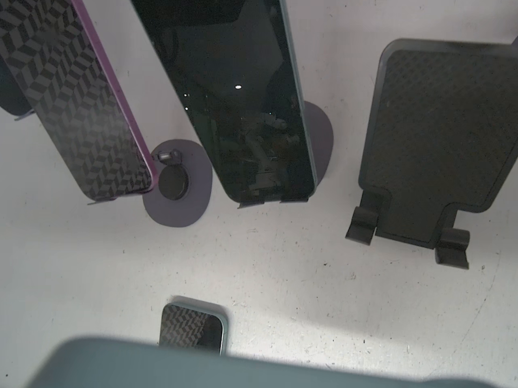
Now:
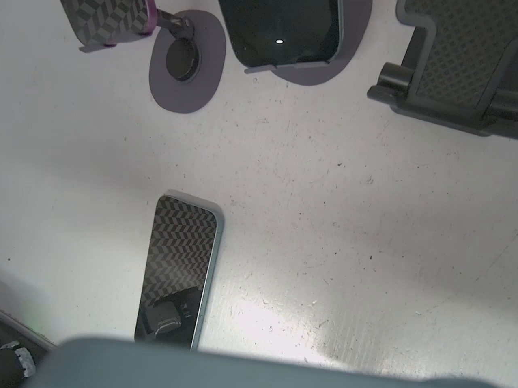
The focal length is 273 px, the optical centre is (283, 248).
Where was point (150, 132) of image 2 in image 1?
[148, 243]
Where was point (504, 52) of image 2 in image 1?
[441, 212]
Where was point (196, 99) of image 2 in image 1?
[190, 214]
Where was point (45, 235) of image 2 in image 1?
[45, 348]
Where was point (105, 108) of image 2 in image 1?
[101, 223]
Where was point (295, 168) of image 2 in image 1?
[288, 269]
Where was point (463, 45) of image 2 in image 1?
[411, 205]
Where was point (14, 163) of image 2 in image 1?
[8, 279]
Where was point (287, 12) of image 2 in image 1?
[270, 170]
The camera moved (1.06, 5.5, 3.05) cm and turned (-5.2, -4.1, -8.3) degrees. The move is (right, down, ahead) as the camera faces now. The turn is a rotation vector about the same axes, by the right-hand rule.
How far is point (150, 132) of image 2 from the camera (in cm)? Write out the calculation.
Match in image 1: (148, 243)
Lens distortion: small, but non-square pixels can throw off triangulation
Depth ≈ 26.0 cm
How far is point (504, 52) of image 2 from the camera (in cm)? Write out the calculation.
Match in image 1: (441, 212)
Lens distortion: small, but non-square pixels can throw off triangulation
Depth ≈ 10.8 cm
